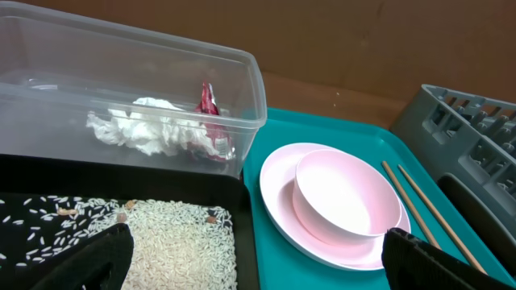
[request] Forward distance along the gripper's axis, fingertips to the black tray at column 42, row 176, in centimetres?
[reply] 12.7 centimetres
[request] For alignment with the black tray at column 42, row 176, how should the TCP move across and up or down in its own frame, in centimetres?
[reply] 19.6 centimetres left; 5.7 centimetres down
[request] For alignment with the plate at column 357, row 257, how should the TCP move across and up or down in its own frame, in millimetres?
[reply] 104 millimetres right; 153 millimetres down
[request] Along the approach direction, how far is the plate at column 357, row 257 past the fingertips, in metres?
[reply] 0.123 metres
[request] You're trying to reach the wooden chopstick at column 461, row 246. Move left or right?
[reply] right
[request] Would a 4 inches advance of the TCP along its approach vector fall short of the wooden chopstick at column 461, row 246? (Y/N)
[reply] Y
